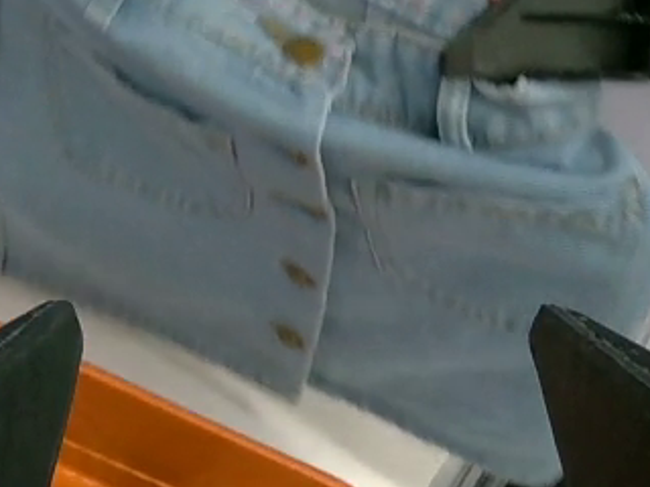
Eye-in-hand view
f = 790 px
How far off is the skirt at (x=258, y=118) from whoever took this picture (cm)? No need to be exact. 33 centimeters, roughly.
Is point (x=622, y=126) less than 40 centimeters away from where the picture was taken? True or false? false
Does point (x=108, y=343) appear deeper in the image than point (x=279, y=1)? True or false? true
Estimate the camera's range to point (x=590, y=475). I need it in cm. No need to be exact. Its depth is about 12 centimeters.
